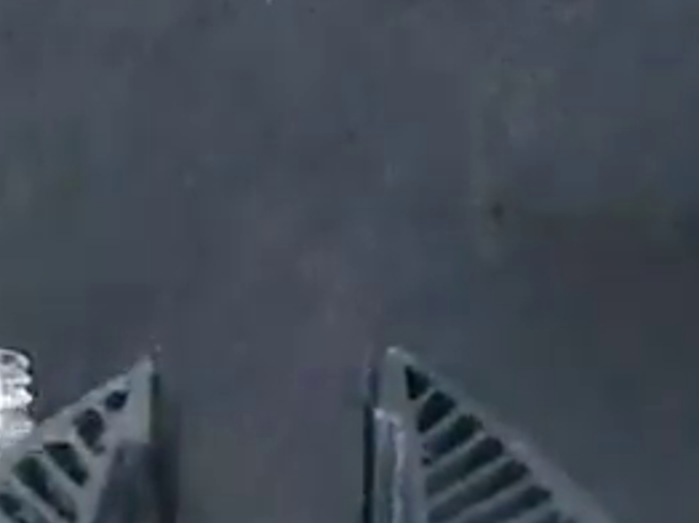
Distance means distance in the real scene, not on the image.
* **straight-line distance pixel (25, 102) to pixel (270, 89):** 5 centimetres
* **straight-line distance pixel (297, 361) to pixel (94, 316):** 4 centimetres
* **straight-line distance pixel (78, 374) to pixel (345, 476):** 5 centimetres
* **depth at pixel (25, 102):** 23 centimetres
